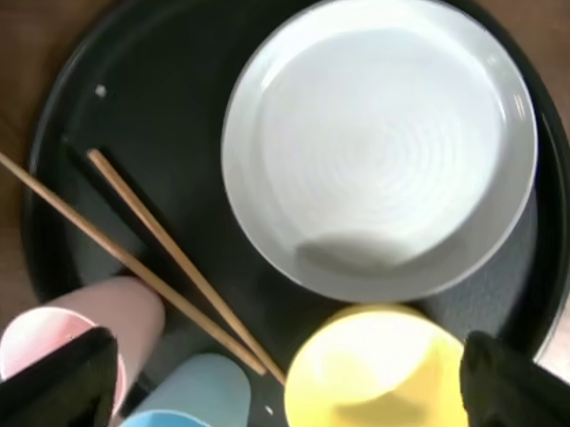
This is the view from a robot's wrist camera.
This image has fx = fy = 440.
which direction should the robot hand go, and how much, to face the round black tray @ (128, 98) straight on
No need to be exact. Tell me briefly.
Approximately 110 mm to the left and 3 mm up.
Robot self-check: advance 600 mm in gripper direction; still short of the round black tray @ (128, 98)? Return a boolean.
False
From the jaws, how far left or right is the pale plate @ (378, 144)? No need to be exact. Tell me briefly.
58 mm to the right, approximately.
How much reach is still needed along the approach axis to get level with the pale plate @ (378, 144)? No need to be exact. Tell me briefly.
Approx. 198 mm.
